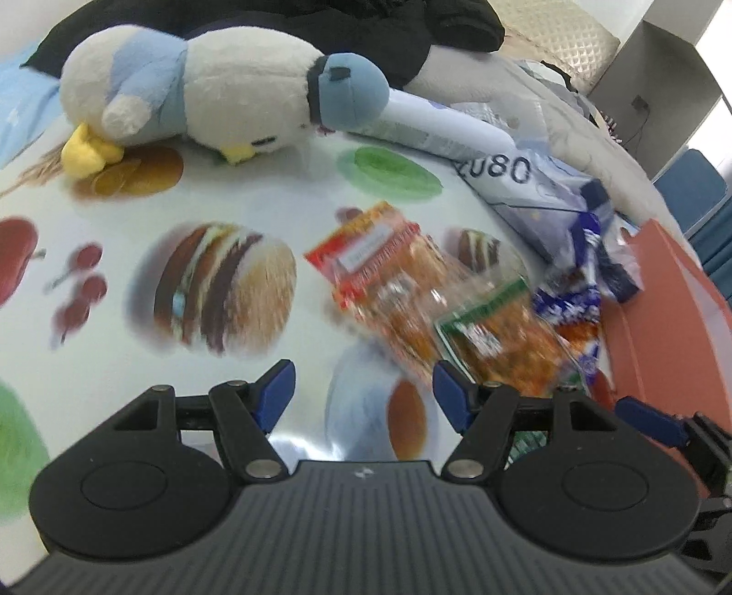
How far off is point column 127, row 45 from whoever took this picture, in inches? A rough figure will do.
6 in.
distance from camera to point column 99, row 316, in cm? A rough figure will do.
15 cm.
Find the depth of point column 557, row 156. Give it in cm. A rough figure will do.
51 cm.
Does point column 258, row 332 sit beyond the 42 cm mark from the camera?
No.
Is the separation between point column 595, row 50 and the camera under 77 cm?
No.
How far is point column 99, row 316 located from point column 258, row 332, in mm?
96 mm.
